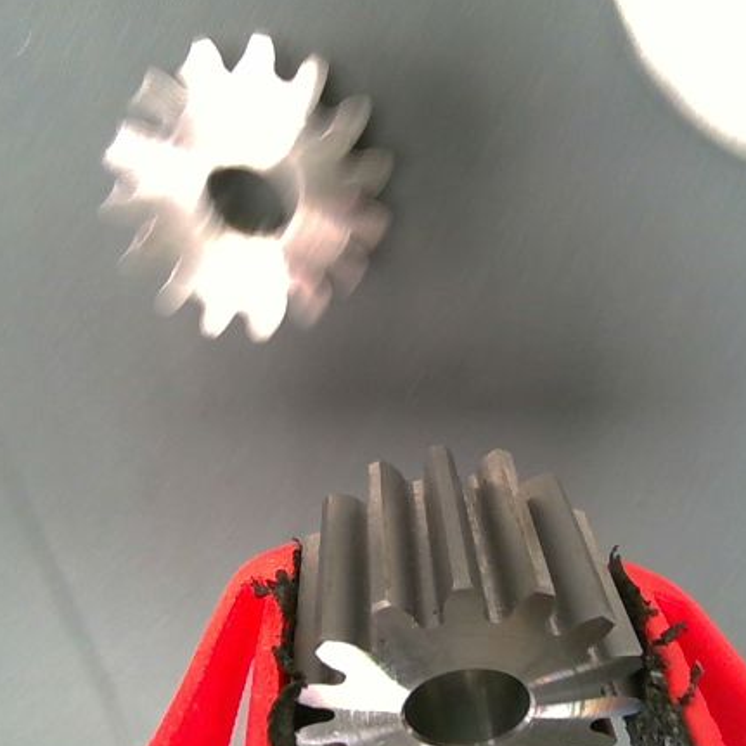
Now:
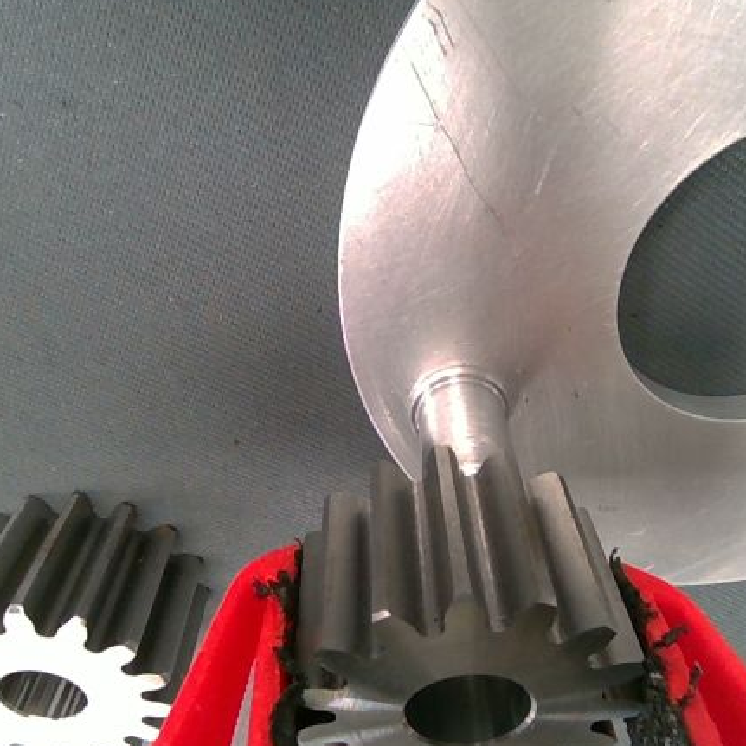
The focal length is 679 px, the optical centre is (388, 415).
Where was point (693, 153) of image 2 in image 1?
out of view
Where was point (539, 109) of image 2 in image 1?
out of view
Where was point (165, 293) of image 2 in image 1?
out of view
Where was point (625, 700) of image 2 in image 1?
on the gripper
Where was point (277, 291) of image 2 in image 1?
out of view
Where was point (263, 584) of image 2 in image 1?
on the gripper
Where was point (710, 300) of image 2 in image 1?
out of view
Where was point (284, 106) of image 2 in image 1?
out of view
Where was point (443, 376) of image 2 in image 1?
out of view
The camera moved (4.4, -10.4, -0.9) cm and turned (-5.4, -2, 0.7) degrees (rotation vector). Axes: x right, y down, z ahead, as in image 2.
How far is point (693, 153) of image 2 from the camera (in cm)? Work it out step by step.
Same point in image 1: out of view, so can't triangulate
Estimated depth: about 9.4 cm
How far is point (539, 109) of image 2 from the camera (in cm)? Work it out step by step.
Same point in image 1: out of view, so can't triangulate
Estimated depth: about 9.1 cm
